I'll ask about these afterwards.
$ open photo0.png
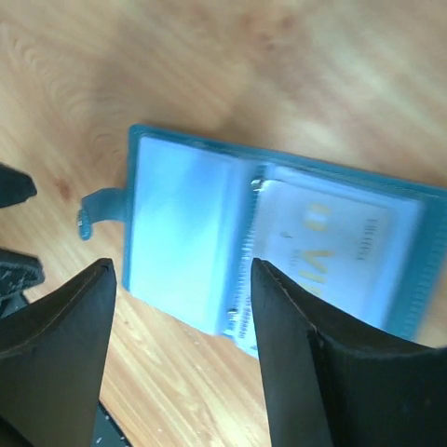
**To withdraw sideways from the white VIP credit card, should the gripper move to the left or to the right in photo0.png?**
left

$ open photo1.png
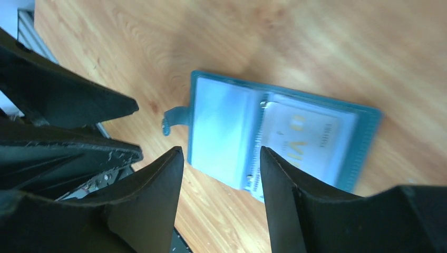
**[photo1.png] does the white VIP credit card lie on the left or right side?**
right

